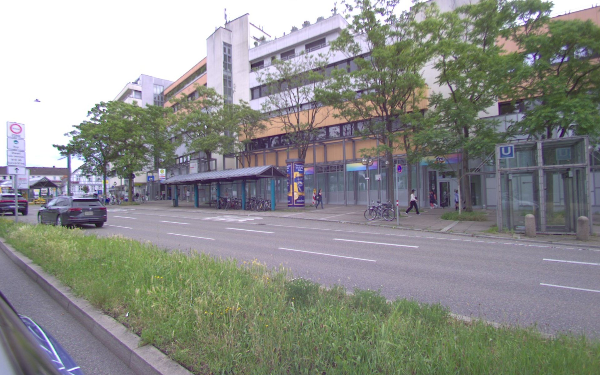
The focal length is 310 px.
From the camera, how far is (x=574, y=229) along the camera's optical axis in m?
11.8

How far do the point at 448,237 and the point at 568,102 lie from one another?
7226 millimetres

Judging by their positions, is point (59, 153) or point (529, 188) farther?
point (59, 153)

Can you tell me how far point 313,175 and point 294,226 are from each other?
48.8 feet

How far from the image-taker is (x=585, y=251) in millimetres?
8999

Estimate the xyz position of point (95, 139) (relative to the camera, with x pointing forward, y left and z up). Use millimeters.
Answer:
(41400, 26580, 6030)

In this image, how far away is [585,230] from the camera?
10263mm

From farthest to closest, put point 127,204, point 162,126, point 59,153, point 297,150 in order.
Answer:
point 59,153, point 127,204, point 162,126, point 297,150

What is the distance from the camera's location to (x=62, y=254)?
5847mm

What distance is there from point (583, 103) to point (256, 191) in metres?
31.4

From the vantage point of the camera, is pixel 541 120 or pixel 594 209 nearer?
pixel 594 209

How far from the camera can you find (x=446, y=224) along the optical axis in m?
15.7

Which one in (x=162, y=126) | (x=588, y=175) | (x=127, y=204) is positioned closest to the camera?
(x=588, y=175)

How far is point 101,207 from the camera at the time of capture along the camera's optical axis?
1363cm

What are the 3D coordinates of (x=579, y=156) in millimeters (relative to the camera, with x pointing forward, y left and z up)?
(12485, -11377, 1170)

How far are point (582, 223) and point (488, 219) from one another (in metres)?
6.82

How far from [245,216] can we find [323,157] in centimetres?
1362

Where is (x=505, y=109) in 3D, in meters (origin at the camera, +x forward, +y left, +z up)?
(29.81, -20.09, 7.18)

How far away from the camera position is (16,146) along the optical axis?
12.1 m

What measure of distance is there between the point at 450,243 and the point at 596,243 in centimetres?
431

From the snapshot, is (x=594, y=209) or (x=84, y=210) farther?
(x=84, y=210)

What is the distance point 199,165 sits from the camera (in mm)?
42006

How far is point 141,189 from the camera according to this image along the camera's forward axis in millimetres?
62901
